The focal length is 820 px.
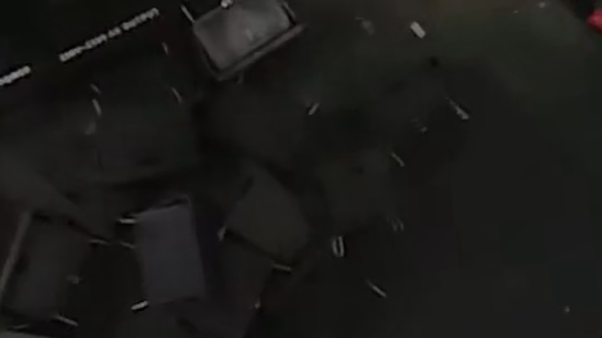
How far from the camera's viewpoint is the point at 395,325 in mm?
286

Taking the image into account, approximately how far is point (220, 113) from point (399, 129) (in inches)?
2.48

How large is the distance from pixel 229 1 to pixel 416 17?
6.9 cm

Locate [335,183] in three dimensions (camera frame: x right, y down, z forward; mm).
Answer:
(11, 5, 276)

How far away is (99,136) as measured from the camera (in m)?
0.28

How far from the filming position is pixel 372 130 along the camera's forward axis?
29.2 centimetres

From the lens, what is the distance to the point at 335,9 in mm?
303

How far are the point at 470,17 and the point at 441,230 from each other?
8.1 centimetres

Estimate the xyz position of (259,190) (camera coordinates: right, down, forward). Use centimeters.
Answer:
(-1.4, 0.7, 27.2)

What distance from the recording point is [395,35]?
0.30 meters

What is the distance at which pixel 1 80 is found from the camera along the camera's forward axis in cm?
29.0

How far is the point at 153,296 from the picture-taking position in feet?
0.87

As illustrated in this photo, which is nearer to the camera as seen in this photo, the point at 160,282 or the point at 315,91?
the point at 160,282

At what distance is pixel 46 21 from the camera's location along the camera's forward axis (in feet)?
0.97

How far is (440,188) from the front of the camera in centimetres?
28.7

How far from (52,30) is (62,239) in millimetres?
74

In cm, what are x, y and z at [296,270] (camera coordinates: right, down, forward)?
(-0.1, 3.4, 27.8)

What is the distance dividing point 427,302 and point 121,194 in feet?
0.36

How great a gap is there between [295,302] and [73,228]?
3.14 inches
